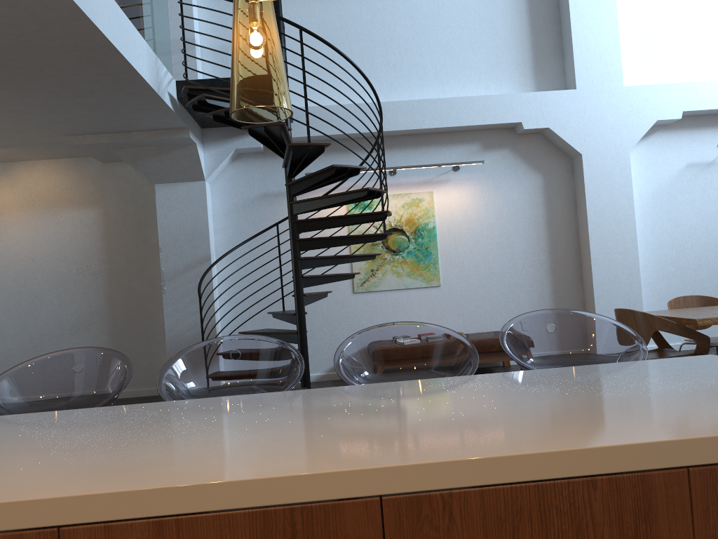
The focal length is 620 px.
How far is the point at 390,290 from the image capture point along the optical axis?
7.81 meters

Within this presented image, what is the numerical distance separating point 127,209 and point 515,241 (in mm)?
4863

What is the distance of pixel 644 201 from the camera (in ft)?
26.2

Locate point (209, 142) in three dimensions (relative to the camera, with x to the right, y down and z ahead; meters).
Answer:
(-1.79, -1.52, 7.45)

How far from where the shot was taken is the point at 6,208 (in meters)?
7.61

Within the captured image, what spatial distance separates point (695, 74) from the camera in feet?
26.4

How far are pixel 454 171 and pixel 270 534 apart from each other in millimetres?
7133

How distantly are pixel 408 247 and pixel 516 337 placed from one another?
537cm

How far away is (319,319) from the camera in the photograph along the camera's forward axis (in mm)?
7756

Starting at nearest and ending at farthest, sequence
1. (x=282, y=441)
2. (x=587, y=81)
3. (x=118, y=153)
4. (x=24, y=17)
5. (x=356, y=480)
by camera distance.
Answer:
(x=356, y=480) < (x=282, y=441) < (x=24, y=17) < (x=118, y=153) < (x=587, y=81)

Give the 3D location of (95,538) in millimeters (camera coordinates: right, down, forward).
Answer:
(-456, 466, 1078)

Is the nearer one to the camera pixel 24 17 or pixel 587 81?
pixel 24 17

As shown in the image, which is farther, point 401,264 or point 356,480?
point 401,264

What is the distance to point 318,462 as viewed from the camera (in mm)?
1160

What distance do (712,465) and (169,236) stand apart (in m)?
6.94

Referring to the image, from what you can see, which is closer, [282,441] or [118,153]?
[282,441]

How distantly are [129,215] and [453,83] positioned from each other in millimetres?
4378

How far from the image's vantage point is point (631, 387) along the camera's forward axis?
5.33 feet

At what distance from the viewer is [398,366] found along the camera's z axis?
2463mm

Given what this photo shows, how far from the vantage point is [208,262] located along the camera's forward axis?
7411 millimetres

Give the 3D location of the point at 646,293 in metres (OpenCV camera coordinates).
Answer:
(3.67, 0.31, 7.95)

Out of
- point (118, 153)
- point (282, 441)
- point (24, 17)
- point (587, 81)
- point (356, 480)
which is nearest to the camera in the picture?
point (356, 480)

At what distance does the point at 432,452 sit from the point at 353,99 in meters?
7.13
